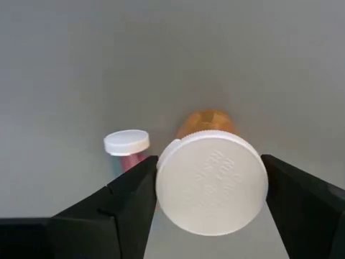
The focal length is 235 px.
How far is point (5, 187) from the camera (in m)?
0.17
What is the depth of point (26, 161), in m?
0.16
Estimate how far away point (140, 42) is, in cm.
13.7
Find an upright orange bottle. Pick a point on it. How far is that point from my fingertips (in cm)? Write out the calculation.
Where the fingertips would meet: pixel (214, 169), depth: about 10.9 cm
Upright orange bottle: pixel (210, 180), depth: about 8.7 cm
Forward = object depth - fingertip depth = 8.7 - 10.9 = -2.2 cm
Right of the fingertips: about -0.4 cm
Down from the fingertips: about 0.1 cm
Straight-line distance = sqrt(forward^2 + right^2 + down^2) = sqrt((-2.2)^2 + (-0.4)^2 + 0.1^2) = 2.2 cm
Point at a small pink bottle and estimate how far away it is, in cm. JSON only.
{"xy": [127, 147], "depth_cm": 13.8}
